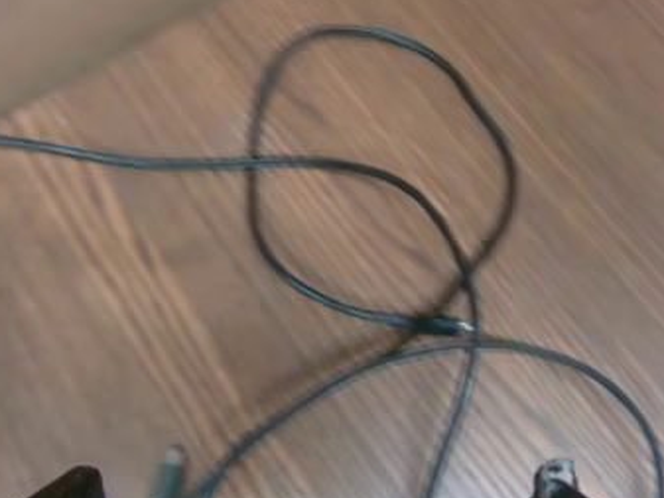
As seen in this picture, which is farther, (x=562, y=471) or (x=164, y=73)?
(x=164, y=73)

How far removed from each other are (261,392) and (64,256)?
13.1 cm

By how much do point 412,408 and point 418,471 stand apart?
31 mm

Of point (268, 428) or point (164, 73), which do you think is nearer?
point (268, 428)

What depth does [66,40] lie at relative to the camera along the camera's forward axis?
0.374 m

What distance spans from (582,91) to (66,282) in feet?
1.039

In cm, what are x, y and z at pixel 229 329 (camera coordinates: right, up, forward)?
(-5.4, -4.3, 33.5)

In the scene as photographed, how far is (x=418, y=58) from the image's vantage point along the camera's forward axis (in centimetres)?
39.2

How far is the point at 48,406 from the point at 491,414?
0.226 metres

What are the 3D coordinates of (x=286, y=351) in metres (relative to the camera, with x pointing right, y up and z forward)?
(-0.024, -0.054, 0.332)

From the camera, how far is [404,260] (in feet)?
1.148

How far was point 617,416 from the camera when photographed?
32.5 centimetres

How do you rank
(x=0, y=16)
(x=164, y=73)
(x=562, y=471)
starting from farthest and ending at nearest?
(x=164, y=73)
(x=0, y=16)
(x=562, y=471)

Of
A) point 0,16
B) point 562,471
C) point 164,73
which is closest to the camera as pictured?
point 562,471

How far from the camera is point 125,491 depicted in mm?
308

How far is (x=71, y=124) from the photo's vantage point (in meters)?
0.372

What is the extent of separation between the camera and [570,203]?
363 mm

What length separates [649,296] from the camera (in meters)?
0.347

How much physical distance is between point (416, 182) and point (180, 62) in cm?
15.9

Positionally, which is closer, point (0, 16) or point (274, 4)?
point (0, 16)

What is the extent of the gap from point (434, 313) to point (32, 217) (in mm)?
227

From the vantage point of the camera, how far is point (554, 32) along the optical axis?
0.401 m

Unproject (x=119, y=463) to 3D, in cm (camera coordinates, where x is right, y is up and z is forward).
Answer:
(-10.6, -10.7, 31.2)
